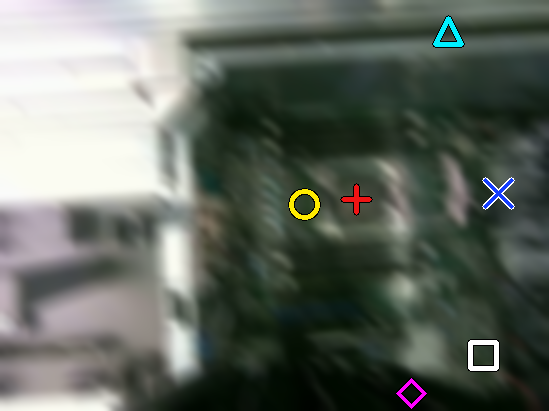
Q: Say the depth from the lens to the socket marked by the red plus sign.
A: It's roughly 35.9 cm from the lens.
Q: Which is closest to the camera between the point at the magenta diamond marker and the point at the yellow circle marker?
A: The point at the magenta diamond marker is nearer the lens.
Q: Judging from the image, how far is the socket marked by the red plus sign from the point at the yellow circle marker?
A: They're about 5.5 cm apart.
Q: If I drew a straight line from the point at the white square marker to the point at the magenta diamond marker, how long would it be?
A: Roughly 33.3 cm.
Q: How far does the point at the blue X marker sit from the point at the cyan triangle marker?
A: I get 23.7 cm.
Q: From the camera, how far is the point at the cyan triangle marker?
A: Close to 21.4 cm.
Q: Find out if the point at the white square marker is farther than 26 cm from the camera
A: Yes
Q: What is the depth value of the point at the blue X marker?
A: Somewhere near 37.8 cm.
